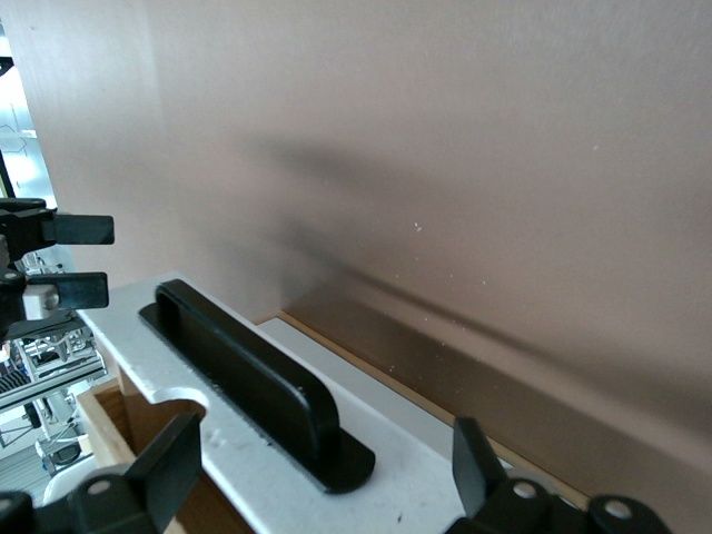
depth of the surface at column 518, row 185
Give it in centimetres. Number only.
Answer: 24
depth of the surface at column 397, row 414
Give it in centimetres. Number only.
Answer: 33
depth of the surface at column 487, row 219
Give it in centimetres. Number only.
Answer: 26
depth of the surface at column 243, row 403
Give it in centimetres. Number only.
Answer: 25
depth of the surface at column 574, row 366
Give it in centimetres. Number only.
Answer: 25
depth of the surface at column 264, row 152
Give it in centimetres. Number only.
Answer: 41
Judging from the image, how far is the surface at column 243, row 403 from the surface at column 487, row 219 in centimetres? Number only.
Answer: 18
